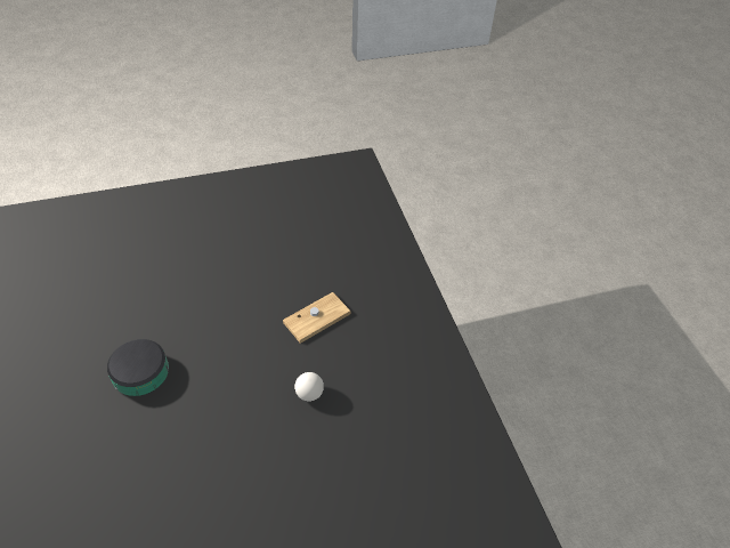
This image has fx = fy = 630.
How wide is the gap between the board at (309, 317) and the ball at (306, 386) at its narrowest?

approx. 74 mm

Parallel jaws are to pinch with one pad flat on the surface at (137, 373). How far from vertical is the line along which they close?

approx. 0 degrees

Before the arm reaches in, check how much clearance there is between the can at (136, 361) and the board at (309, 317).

approx. 191 mm

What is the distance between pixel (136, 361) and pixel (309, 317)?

approx. 276 mm

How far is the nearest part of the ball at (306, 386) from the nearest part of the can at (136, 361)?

approx. 200 mm

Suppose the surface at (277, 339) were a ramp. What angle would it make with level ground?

approx. 0 degrees

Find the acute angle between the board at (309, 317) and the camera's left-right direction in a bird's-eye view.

approx. 37 degrees

